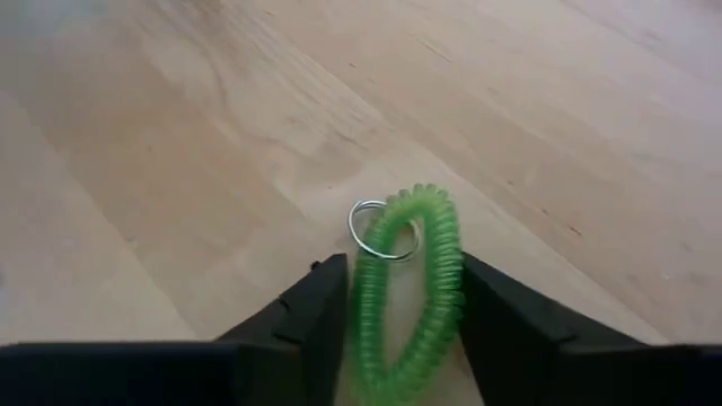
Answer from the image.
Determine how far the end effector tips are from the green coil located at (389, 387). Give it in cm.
3.4
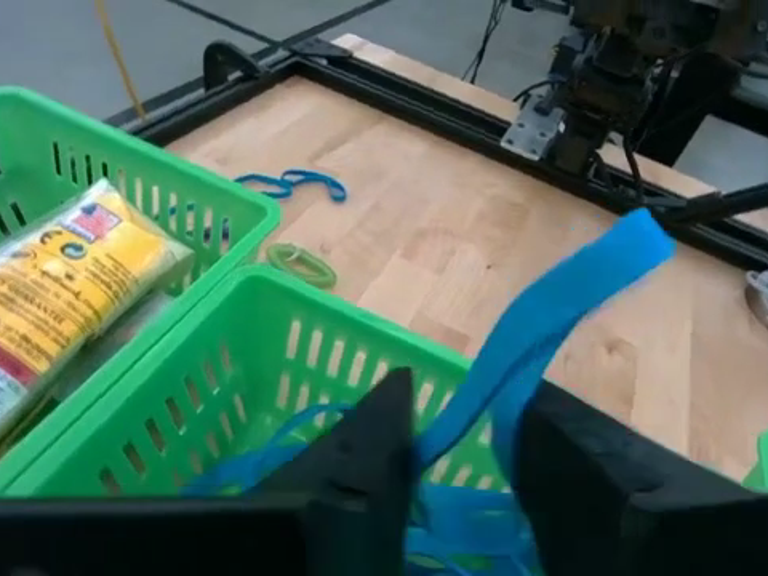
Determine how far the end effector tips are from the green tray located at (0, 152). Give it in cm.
18.3
